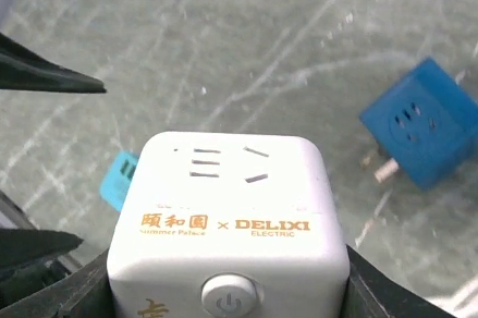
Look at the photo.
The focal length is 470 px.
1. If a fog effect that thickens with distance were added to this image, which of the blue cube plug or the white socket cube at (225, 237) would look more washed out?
The blue cube plug.
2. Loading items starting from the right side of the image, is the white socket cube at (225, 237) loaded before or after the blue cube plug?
After.
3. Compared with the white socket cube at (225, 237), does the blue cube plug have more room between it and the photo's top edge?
No.
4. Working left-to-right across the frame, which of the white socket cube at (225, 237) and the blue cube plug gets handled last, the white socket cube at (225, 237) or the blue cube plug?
The blue cube plug.
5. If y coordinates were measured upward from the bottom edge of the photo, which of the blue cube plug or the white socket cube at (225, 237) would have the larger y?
The blue cube plug.
